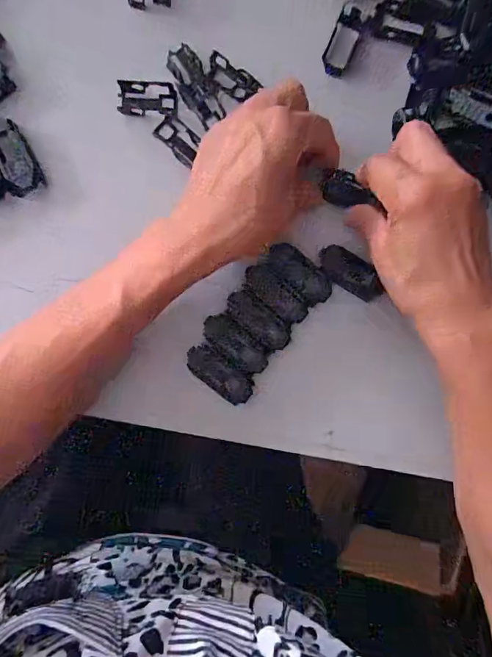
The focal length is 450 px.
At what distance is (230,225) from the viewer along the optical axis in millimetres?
250

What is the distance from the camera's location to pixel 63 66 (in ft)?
0.99

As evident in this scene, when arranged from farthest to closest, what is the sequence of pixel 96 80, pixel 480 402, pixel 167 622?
pixel 96 80
pixel 480 402
pixel 167 622

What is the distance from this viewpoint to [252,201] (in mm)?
248

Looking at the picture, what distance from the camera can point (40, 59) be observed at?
301 millimetres

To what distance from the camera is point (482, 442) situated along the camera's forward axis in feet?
0.90

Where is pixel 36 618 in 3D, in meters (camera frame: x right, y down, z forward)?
(-0.095, 0.131, 0.202)

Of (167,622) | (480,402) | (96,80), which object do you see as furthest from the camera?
(96,80)

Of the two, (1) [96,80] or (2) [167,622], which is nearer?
(2) [167,622]

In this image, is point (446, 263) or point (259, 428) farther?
point (259, 428)

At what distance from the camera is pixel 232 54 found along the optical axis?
0.33 m

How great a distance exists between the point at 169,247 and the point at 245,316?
77mm

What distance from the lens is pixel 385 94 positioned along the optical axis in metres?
0.33

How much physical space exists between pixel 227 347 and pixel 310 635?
0.19 meters

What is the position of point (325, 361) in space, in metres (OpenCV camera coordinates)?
(0.062, 0.025, 0.348)

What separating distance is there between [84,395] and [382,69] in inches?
12.21

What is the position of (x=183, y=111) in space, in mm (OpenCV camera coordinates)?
(-44, -153, 314)

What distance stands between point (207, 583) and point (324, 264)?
0.806 feet

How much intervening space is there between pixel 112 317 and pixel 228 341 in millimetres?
87

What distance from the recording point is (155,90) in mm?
311

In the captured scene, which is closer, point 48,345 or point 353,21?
point 48,345

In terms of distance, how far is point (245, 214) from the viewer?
0.820 feet

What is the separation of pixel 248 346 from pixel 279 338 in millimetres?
22
